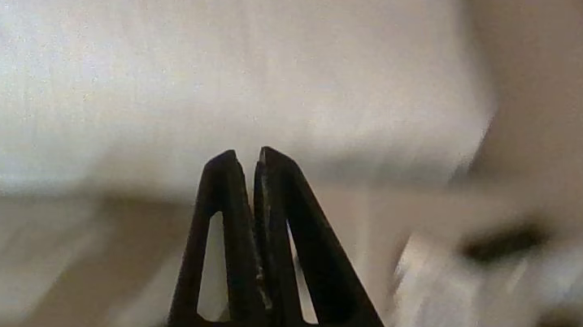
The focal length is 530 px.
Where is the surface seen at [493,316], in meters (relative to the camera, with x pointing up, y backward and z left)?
(-0.204, -0.724, -0.263)

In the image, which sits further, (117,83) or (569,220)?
(569,220)

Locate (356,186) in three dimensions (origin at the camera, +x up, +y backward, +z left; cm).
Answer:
(-3.1, -71.3, -8.2)

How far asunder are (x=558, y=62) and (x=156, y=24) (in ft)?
1.86

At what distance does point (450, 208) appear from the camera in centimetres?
77.9

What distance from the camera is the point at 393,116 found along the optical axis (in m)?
0.69

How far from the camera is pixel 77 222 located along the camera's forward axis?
0.98 metres

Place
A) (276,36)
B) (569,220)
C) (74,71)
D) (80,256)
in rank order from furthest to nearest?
(80,256)
(569,220)
(276,36)
(74,71)

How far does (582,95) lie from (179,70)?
547mm

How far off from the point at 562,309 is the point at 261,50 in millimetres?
566

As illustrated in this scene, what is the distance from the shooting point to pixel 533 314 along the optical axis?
0.76m

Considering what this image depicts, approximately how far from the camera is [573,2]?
2.539ft

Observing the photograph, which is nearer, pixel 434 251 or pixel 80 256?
pixel 434 251

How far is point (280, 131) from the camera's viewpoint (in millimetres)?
628

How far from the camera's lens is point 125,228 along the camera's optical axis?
1022mm

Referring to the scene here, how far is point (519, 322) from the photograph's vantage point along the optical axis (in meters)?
0.74

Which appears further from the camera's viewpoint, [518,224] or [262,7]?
[518,224]

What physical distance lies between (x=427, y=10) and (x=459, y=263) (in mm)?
362

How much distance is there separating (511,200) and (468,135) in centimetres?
12.8

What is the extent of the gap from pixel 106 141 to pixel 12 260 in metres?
0.51

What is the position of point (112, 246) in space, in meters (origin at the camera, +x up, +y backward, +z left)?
(-0.167, -1.001, 0.363)

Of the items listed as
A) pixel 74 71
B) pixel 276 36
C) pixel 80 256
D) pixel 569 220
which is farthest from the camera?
pixel 80 256

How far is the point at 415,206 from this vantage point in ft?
2.46
